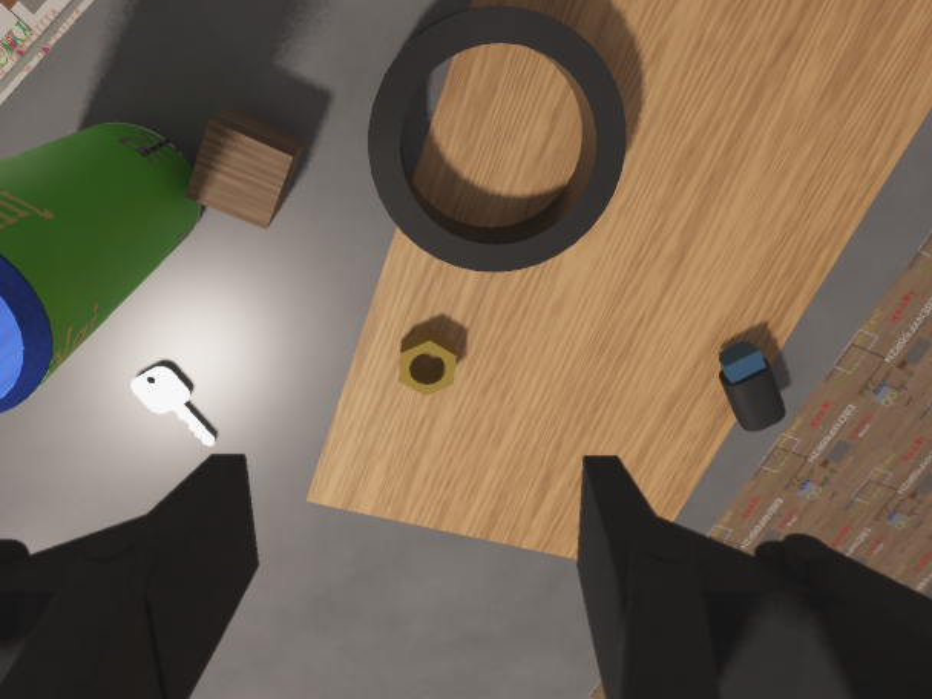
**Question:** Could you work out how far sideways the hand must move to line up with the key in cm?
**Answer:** left by 13.7 centimetres

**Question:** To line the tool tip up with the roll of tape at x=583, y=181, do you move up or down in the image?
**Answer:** up

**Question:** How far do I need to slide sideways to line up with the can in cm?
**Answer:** left by 9.8 centimetres

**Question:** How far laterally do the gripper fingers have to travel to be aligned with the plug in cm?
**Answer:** right by 14.0 centimetres

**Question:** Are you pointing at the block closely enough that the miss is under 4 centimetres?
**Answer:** nope

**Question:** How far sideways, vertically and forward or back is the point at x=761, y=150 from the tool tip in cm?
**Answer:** right by 13.2 centimetres, up by 4.3 centimetres, forward by 21.2 centimetres

